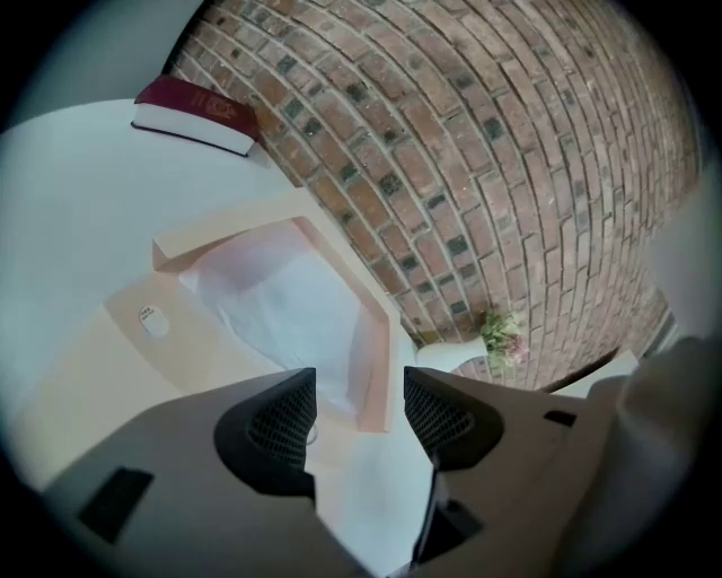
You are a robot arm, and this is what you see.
**Question:** Work out how far the point near <282, 299> is from the camera's viewpoint. Answer in m. Number only.
**Answer:** 0.229

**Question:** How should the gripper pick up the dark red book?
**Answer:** Grip it firmly across its thickness, keeping it closed.

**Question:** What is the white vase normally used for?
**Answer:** Holding flowers.

**Question:** Roughly how far is point <285, 177> from the point near <282, 299> in the actual scene (m)? Number only.
**Answer:** 0.320

**Question:** Give me the depth of point <459, 254>. Answer in m. Number only.
**Answer:** 0.393

**Question:** distance from camera to point <411, 154> (m)? Number only.
**Answer:** 0.291

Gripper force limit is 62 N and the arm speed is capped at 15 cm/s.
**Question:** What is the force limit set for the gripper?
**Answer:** The gripper force limit is 62 N.

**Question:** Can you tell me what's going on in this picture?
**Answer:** A two-fingered gripper is held over a white surface with an open pale box containing something white, near a dark red book and a vase of flowers by a brick-patterned wall.

